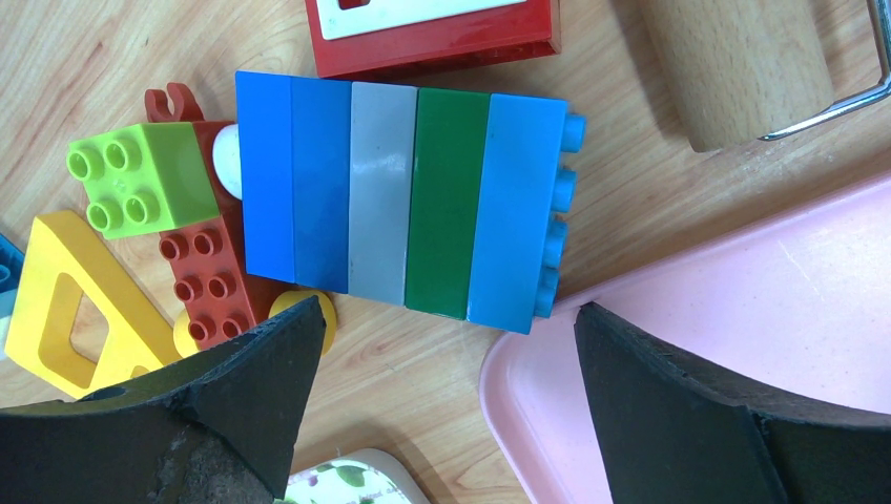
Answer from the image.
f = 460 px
Input: Where does the yellow triangle at (73,268) sit laterally compared with the fingertips in inches? No need to be exact. Format: JSON Use signs: + is right.
Output: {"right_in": -7}
Input: How far should you strafe to line up with the pink tray at (768,299) in inches? No need to be exact. Format: JSON Positive means right.
Output: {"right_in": 4}
Input: Would moving the gripper 0.83 inches in its pointing direction leave it still before the yellow triangle at (73,268)? Format: JSON
Output: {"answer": true}
Input: Does the small wooden rolling pin at (738,46) appear on the left or right relative to the tool tip? Format: JSON
Output: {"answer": "right"}
